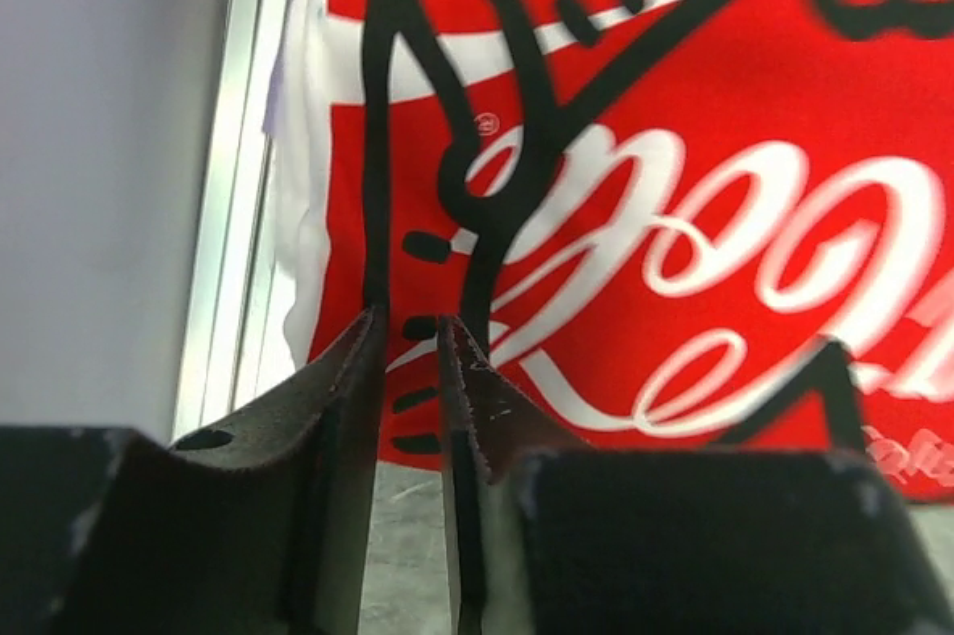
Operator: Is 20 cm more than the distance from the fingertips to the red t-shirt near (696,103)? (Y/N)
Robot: Y
